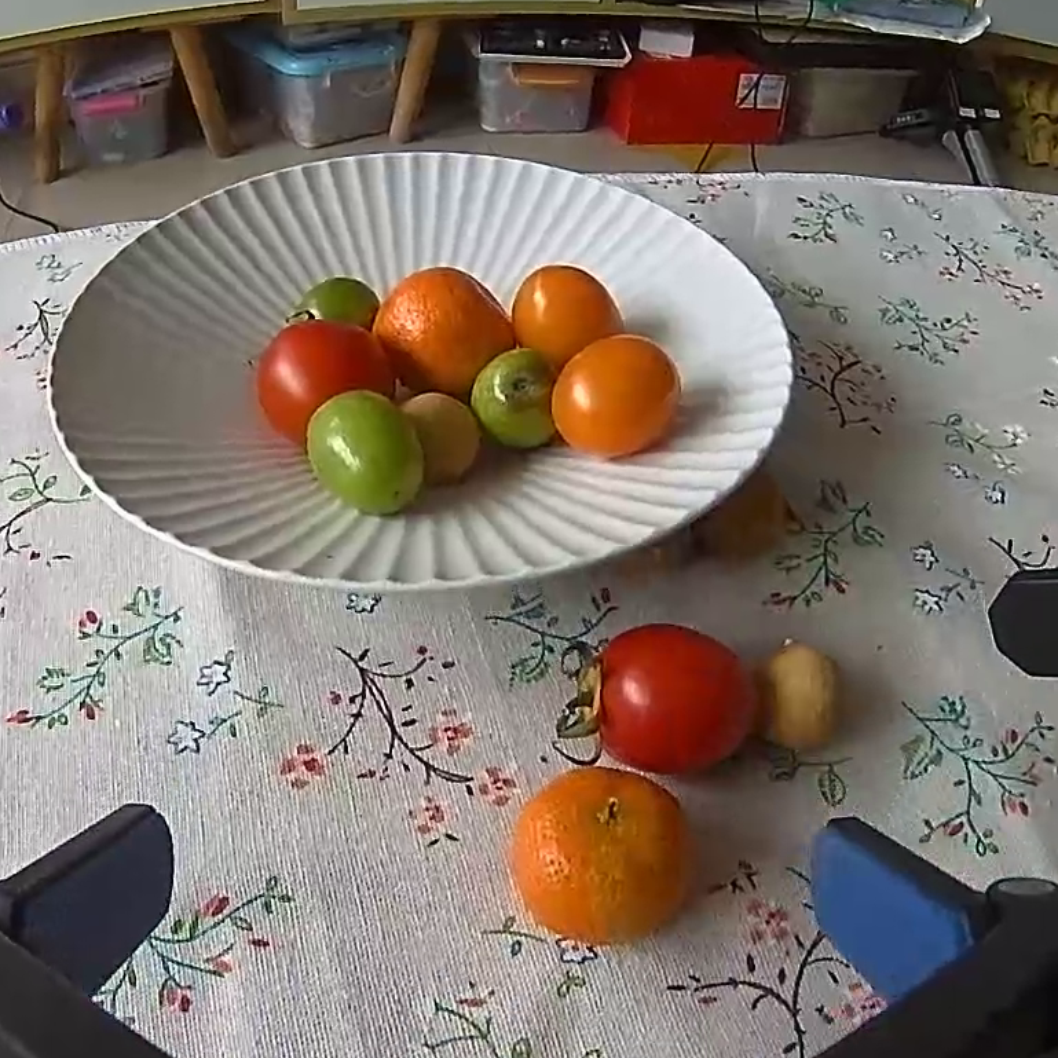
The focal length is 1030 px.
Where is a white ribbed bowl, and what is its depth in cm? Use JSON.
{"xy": [194, 457], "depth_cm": 26.0}
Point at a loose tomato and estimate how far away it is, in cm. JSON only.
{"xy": [676, 698], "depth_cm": 21.3}
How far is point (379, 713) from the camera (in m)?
0.24
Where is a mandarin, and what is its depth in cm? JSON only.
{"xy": [600, 856], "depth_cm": 18.8}
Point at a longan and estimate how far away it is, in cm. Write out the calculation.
Position in the image: (800, 698)
Opposite edges: (798, 644), (801, 754)
Span in the image = √((801 - 798)² + (754 - 644)²) = 110 px
Actual span ≈ 2.5 cm
Depth = focal length · actual span / span in the image = 1030 · 2.5 / 110 = 23.4 cm
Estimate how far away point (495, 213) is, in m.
0.34
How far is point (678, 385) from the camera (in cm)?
26.1
